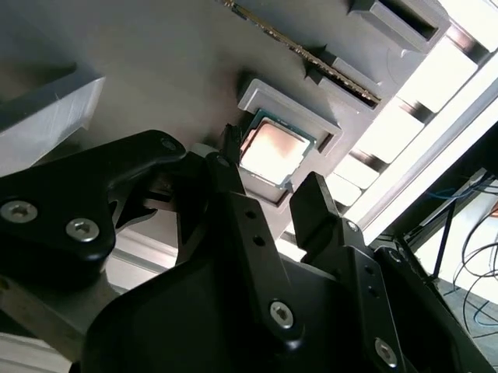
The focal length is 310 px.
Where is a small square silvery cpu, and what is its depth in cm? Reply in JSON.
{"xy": [274, 148], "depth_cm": 17.1}
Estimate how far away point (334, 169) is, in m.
0.195
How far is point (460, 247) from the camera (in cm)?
121.4
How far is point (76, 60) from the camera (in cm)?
15.8
